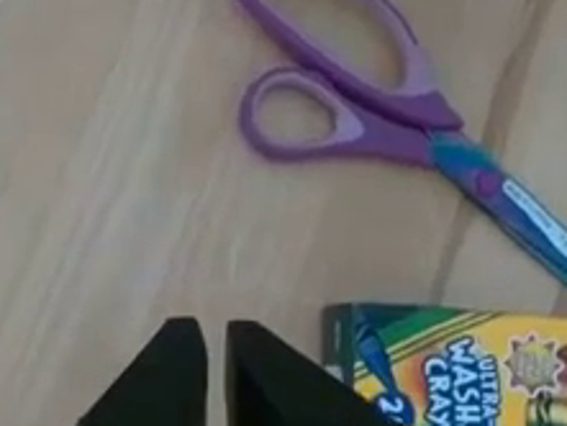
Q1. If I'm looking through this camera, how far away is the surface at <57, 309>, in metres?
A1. Approx. 0.282m.

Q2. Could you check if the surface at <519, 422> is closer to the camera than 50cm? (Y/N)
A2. Y.

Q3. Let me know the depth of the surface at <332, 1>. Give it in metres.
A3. Approx. 0.326m.

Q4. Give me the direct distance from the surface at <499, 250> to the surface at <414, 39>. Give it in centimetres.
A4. Approx. 8.5cm.

